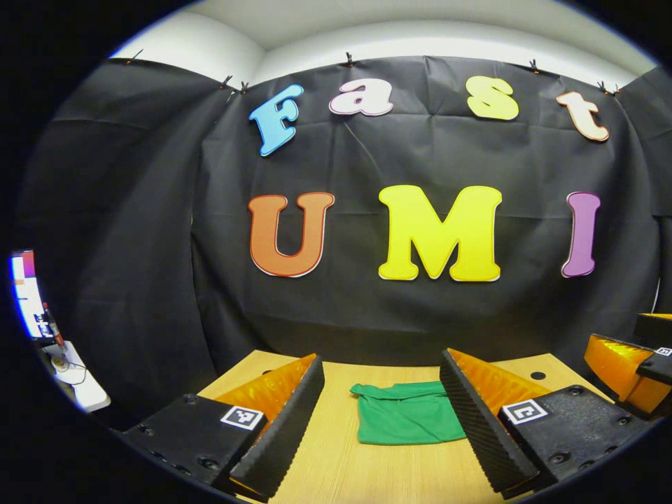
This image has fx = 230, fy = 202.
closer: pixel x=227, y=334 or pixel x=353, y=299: pixel x=353, y=299
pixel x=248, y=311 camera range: 0.674 metres
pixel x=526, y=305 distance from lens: 0.472 metres
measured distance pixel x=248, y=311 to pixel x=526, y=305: 0.876 metres
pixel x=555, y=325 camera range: 0.430 metres
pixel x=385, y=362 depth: 0.591 metres
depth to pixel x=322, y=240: 0.592 metres
